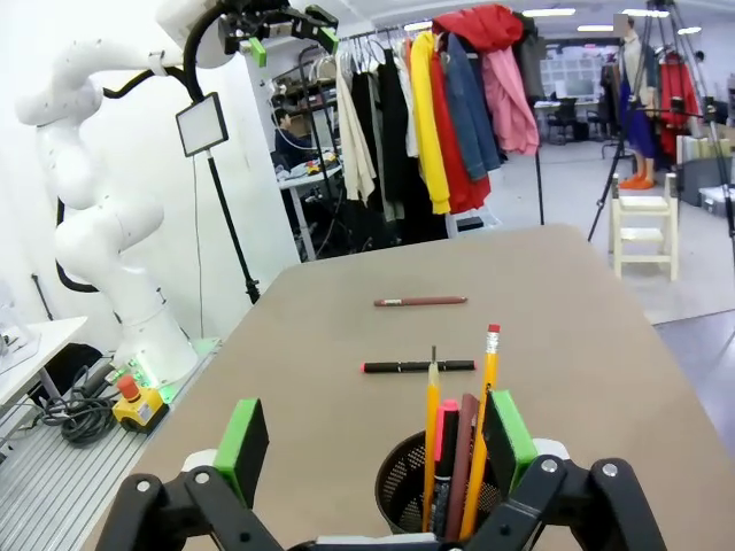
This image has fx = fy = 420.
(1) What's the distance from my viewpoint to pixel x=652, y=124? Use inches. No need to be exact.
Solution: 128
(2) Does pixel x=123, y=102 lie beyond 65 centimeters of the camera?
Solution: yes
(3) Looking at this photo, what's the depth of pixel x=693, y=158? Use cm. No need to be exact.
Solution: 273
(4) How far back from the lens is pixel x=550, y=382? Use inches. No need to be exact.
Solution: 15
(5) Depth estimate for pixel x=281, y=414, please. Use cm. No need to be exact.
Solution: 45
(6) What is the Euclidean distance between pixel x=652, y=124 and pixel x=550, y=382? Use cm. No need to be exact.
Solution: 426
